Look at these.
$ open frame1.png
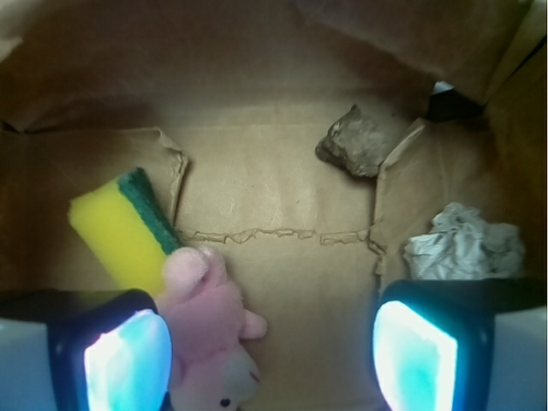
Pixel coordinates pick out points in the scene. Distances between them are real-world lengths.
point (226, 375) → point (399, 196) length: 12.4 cm.
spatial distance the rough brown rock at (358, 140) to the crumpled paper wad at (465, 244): 6.8 cm.
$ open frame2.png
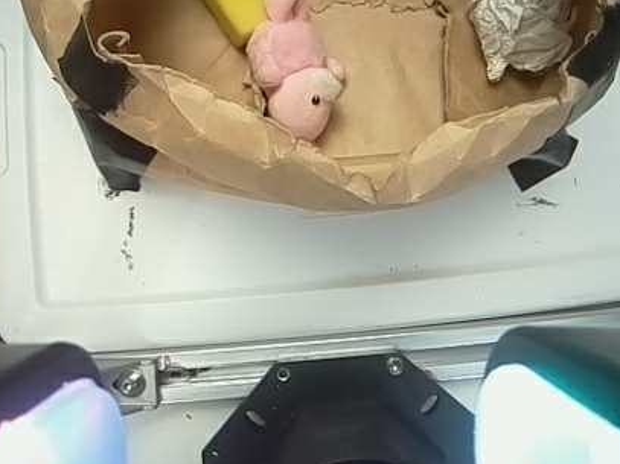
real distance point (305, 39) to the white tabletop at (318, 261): 12.0 cm.
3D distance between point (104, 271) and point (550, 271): 25.1 cm.
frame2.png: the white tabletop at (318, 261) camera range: 28.3 cm.
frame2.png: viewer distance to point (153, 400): 27.7 cm.
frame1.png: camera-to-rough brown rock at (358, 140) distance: 13.4 cm.
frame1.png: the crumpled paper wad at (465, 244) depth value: 12.4 cm.
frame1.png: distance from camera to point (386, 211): 15.3 cm.
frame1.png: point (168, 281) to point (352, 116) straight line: 11.7 cm.
